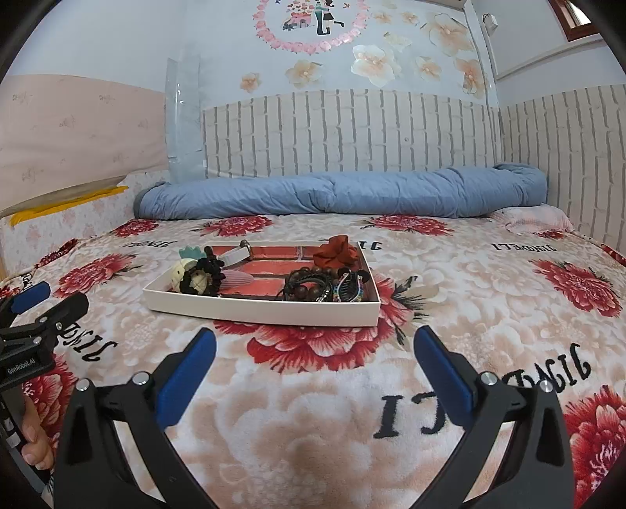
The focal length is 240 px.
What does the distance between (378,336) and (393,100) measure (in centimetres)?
128.1

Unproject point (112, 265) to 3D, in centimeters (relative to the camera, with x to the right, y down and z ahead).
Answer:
(-52.0, 2.2, 46.1)

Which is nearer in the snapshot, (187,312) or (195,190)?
(187,312)

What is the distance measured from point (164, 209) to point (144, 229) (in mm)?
136

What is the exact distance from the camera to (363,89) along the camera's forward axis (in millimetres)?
1058

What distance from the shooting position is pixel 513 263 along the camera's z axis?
399 mm

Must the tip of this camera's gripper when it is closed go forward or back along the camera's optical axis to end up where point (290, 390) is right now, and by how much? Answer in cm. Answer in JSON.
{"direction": "forward", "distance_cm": 6.3}

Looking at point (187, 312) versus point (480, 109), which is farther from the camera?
point (480, 109)

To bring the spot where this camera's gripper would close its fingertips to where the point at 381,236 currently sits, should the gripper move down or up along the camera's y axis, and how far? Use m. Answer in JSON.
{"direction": "up", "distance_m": 0.089}

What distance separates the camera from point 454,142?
1086mm

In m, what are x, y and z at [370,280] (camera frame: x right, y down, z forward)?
(0.080, 0.034, 0.333)

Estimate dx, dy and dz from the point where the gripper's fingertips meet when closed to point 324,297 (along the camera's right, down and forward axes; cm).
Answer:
(1.3, 1.6, 17.9)

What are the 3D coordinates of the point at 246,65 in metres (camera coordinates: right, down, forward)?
(-0.401, -1.135, 1.059)

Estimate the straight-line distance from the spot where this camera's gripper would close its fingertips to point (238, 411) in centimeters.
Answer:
11.8

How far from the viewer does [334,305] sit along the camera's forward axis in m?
0.27

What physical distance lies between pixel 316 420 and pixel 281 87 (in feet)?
4.73

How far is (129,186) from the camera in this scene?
3.066 ft

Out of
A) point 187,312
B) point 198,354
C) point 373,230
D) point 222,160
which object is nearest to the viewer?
point 198,354

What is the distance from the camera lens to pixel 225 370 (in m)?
0.21

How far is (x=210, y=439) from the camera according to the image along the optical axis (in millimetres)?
135

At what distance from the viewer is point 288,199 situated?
2.925 ft

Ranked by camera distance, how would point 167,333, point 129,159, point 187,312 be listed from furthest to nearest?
point 129,159
point 187,312
point 167,333

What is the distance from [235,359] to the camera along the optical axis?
0.750ft

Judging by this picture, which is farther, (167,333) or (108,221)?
(108,221)

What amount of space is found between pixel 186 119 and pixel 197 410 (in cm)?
159.5

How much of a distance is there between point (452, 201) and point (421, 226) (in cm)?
24.2

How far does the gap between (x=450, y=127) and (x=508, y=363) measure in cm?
134.7
